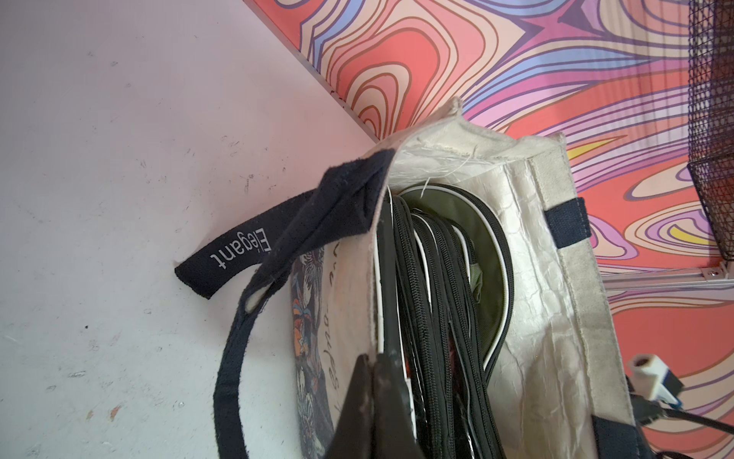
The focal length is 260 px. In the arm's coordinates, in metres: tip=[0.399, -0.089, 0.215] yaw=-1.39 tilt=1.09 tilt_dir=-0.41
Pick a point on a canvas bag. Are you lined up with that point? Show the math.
Canvas bag: at (556, 391)
Going straight down, the gripper lands at: (201, 349)
Gap right in the picture ≈ 0.242 m
Gap up in the picture ≈ -0.037 m
Picture right, in the arm's axes = (cos(yaw), sin(yaw)) = (cos(-1.39), sin(-1.39)) = (0.180, -0.984)
Picture up, in the arm's axes = (-sin(yaw), cos(yaw)) = (0.984, 0.180)
Move = gap right × picture right + gap up × picture up = 0.242 × (0.180, -0.984) + (-0.037) × (0.984, 0.180) = (0.007, -0.245) m
Target = tip + move = (0.399, -0.089) + (0.007, -0.245) = (0.406, -0.334) m
Distance to move = √(0.007² + (-0.245)²) = 0.245 m
Lined up (within 0.02 m)? 0.245 ≥ 0.02, so no
